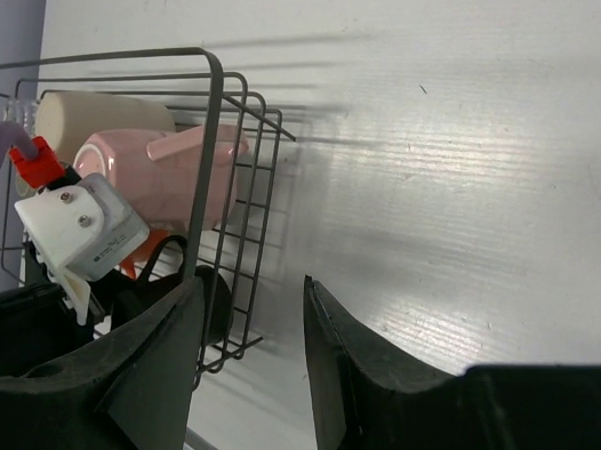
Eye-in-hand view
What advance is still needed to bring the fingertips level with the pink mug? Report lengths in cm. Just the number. 15.9
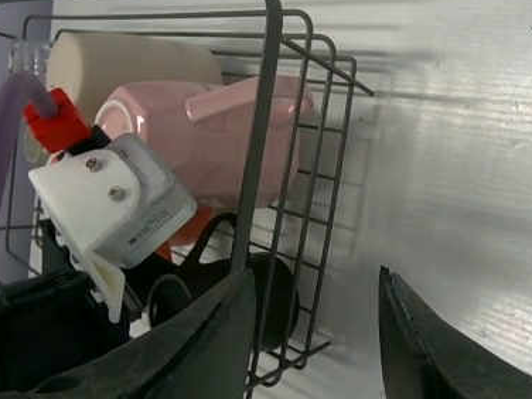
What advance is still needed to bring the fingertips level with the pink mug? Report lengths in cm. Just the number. 15.7
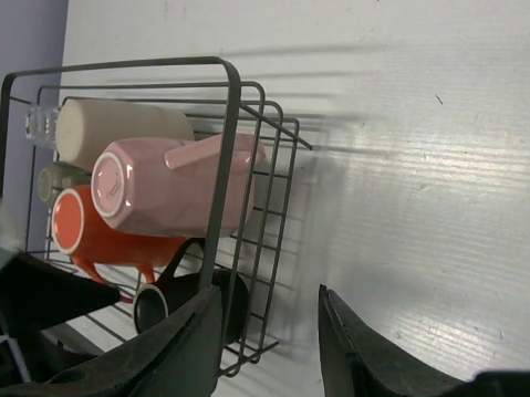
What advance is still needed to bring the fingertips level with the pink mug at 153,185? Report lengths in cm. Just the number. 14.5
